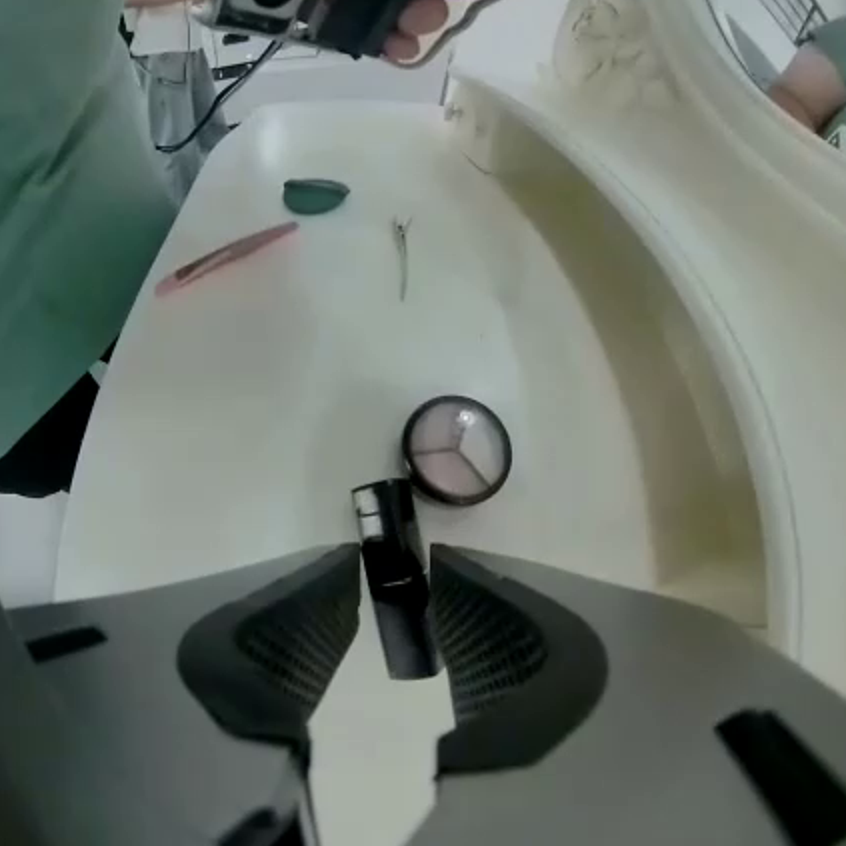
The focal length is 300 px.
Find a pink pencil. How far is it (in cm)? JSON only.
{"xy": [227, 257], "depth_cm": 18.6}
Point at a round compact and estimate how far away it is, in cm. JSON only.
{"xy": [457, 449], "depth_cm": 13.1}
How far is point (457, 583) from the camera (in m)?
0.09
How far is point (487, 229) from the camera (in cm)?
21.5
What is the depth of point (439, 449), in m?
0.13
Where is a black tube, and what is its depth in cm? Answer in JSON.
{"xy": [393, 585], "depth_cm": 10.3}
